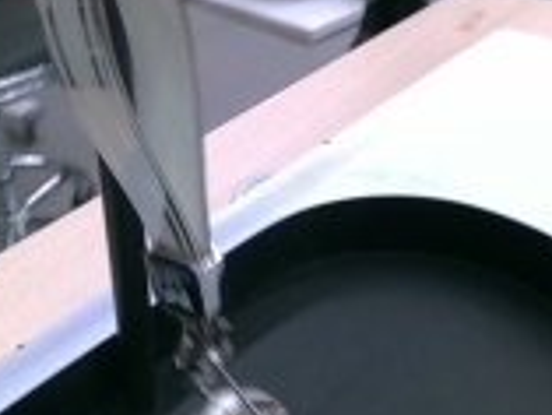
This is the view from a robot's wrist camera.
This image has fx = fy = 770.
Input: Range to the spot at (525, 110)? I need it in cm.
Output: Approximately 44.9cm.
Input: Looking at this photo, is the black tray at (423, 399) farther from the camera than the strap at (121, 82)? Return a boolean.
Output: True
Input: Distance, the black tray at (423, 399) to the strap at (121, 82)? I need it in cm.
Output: 19.1cm
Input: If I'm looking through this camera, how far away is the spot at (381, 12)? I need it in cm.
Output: 136.7cm.
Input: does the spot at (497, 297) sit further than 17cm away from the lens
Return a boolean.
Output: True
